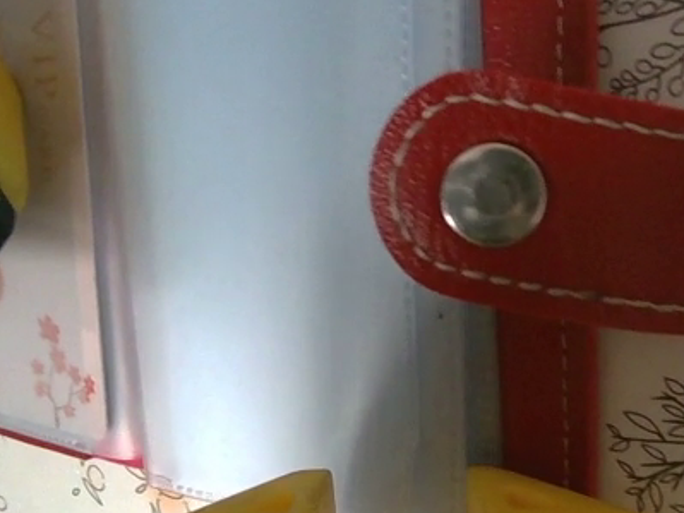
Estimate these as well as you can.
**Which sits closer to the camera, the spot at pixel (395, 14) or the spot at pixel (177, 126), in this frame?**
the spot at pixel (395, 14)

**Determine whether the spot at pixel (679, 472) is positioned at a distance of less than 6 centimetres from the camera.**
no

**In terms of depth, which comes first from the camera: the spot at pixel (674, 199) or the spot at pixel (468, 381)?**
the spot at pixel (674, 199)

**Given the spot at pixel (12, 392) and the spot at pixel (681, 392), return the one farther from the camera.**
the spot at pixel (12, 392)

